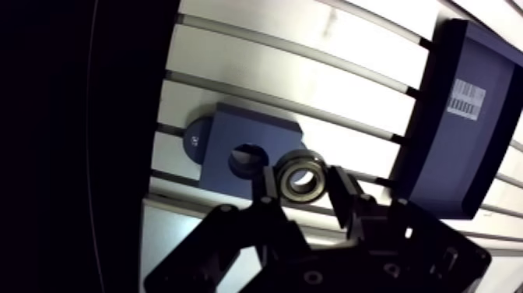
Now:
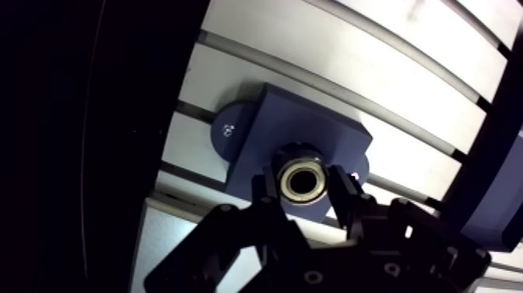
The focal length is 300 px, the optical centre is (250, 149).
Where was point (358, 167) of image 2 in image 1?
hidden
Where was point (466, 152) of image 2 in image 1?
[402, 134]
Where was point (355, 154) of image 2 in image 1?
[292, 148]
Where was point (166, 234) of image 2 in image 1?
[163, 226]
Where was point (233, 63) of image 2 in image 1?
[193, 91]
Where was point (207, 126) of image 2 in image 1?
[180, 139]
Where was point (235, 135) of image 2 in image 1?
[200, 144]
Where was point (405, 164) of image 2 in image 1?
[346, 151]
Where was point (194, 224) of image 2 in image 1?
[182, 215]
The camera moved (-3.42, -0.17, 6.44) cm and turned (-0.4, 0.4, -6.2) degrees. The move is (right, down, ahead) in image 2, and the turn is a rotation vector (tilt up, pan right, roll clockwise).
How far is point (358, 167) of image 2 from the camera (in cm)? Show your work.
In image 1: hidden, so can't triangulate
Depth ≈ 20.6 cm
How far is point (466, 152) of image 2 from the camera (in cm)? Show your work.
In image 1: (402, 134)
Lens distortion: too large to triangulate
Depth ≈ 20.9 cm
